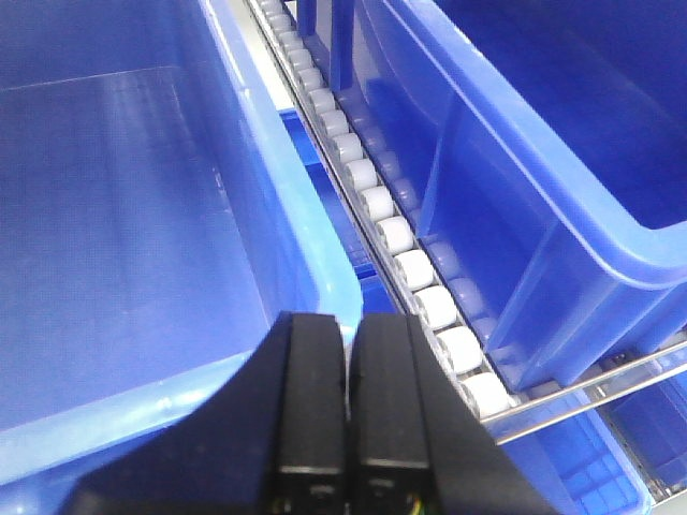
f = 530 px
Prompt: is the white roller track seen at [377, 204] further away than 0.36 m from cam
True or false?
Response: true

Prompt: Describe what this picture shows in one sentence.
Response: Dark gripper fingers point toward blue plastic bins, with a metal track of white rollers running between two of them.

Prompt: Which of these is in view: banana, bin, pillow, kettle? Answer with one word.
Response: Bin

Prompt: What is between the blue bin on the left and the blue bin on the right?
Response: A track of white rollers

